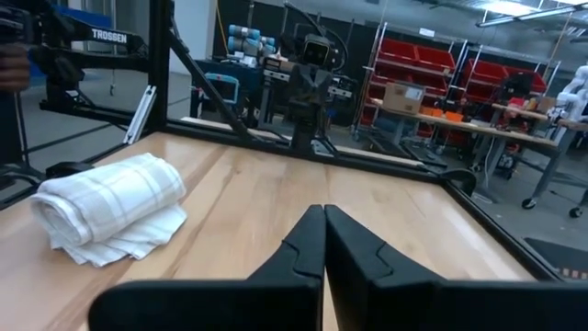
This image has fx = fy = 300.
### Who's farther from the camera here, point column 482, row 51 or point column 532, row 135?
Point column 482, row 51.

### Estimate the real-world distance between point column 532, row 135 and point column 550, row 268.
About 359.3 cm.

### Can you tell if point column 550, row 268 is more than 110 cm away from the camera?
No.

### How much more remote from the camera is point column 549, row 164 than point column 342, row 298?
About 286.8 cm.

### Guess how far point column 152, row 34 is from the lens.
About 62.9 cm.

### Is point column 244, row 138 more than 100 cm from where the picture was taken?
No.

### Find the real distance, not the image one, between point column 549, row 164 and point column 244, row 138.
About 346.8 cm.

